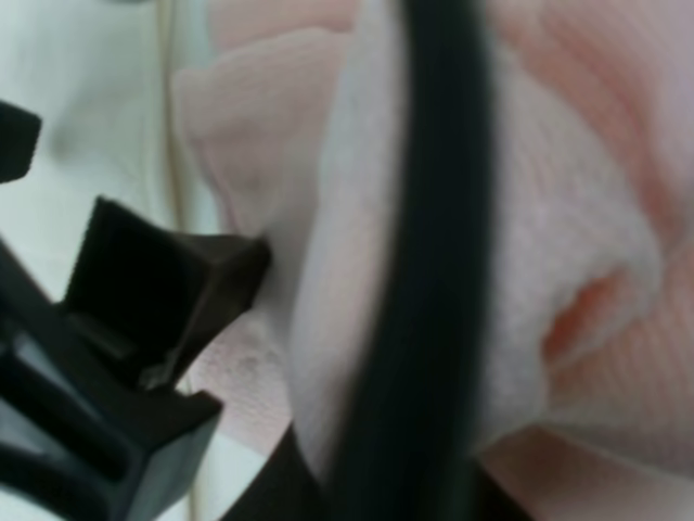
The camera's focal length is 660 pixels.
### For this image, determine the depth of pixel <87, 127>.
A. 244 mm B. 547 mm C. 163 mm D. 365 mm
A

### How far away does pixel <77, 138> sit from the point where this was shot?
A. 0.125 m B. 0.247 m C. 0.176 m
B

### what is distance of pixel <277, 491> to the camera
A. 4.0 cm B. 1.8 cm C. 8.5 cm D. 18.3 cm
C

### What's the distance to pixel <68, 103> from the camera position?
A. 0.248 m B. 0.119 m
A

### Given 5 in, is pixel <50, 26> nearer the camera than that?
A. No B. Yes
A

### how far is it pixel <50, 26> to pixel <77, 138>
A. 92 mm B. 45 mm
B

